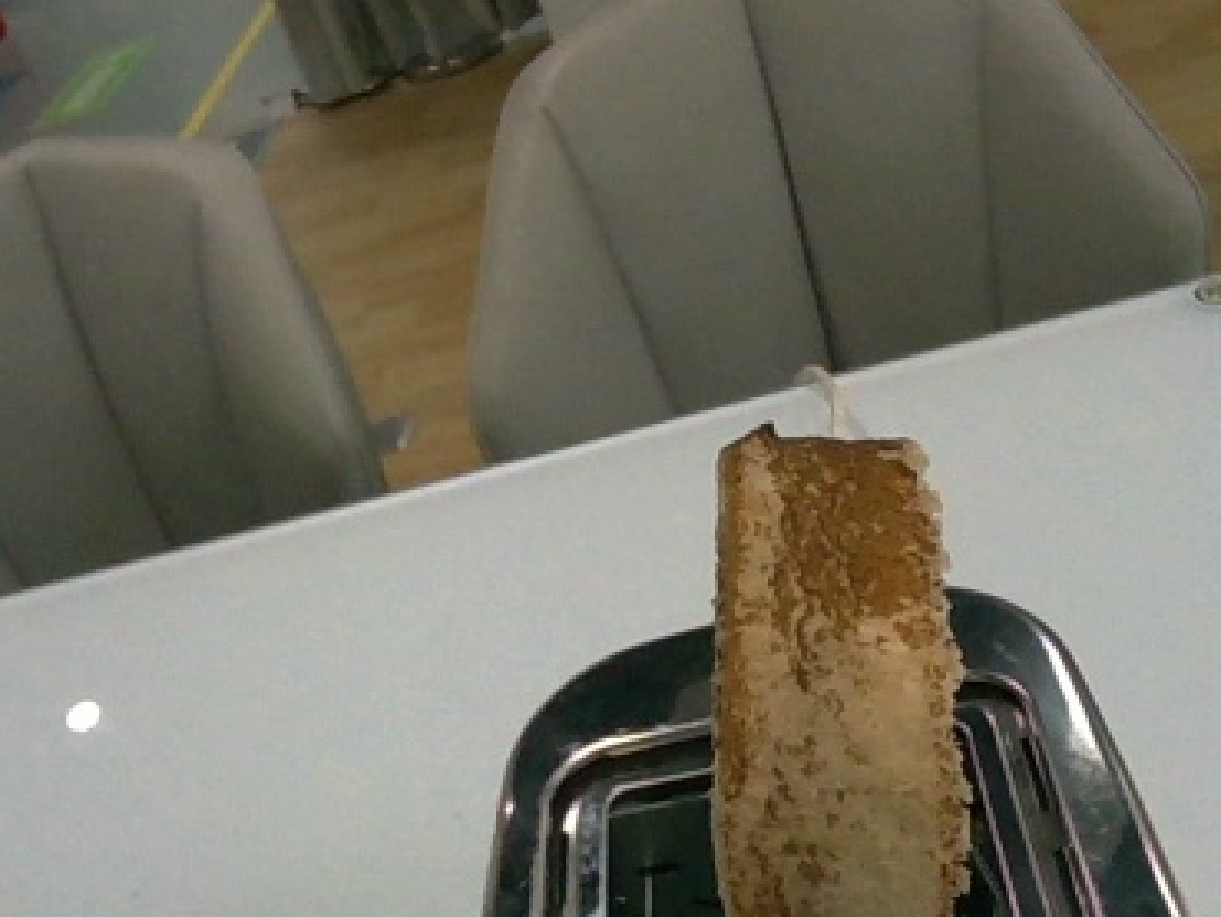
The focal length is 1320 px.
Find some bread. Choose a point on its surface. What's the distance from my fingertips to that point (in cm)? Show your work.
Where the fingertips would meet: pixel (760, 867), depth: about 10.0 cm
Bread: pixel (838, 802), depth: about 8.6 cm
Forward = object depth - fingertip depth = 8.6 - 10.0 = -1.4 cm
Right of the fingertips: about 0.4 cm
Down from the fingertips: about -0.7 cm
Straight-line distance = sqrt(forward^2 + right^2 + down^2) = sqrt((-1.4)^2 + 0.4^2 + (-0.7)^2) = 1.6 cm
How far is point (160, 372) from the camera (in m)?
0.939
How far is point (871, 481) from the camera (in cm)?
9.8
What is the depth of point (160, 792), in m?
0.650
